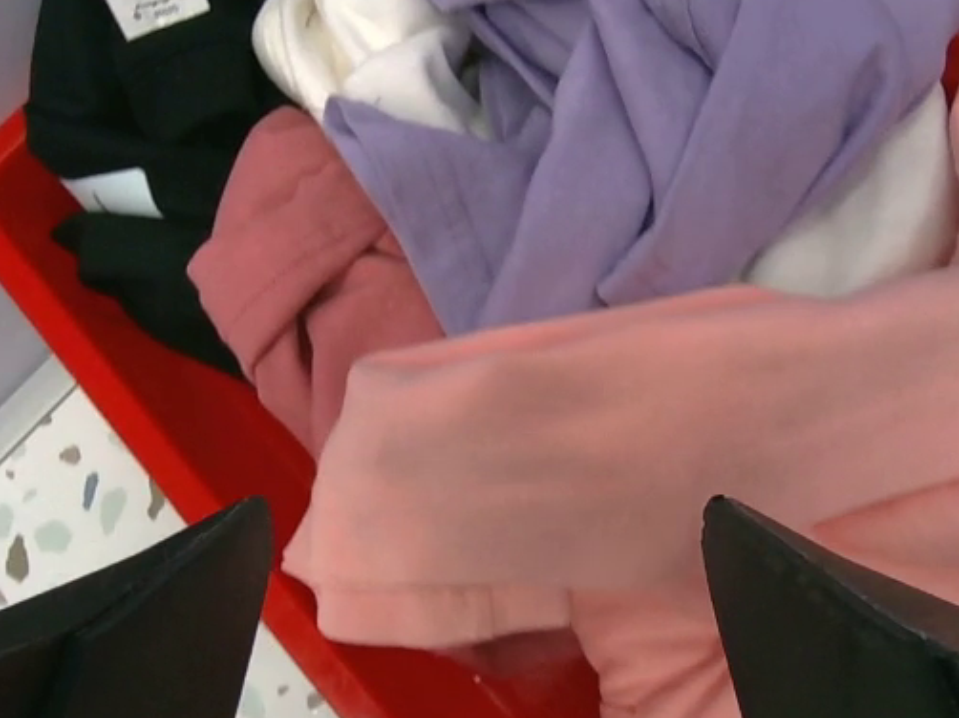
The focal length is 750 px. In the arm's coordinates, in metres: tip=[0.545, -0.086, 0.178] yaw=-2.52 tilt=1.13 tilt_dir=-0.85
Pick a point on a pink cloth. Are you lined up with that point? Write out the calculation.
Pink cloth: at (518, 476)
Going straight down, the gripper lands at: (524, 542)
Offset right in the picture ≈ 0.000 m
Offset up in the picture ≈ 0.016 m
Picture right, in the arm's axes = (cos(yaw), sin(yaw)) = (cos(-2.52), sin(-2.52)) = (-0.813, -0.582)
Picture up, in the arm's axes = (-sin(yaw), cos(yaw)) = (0.582, -0.813)
Move = offset right · picture right + offset up · picture up = 0.000 · (-0.813, -0.582) + 0.016 · (0.582, -0.813) = (0.009, -0.013) m
Target = tip + move = (0.545, -0.086) + (0.009, -0.013) = (0.554, -0.099) m
Distance to move = √(0.009² + (-0.013)²) = 0.016 m
Lined up (within 0.02 m)? 0.016 < 0.02, so yes
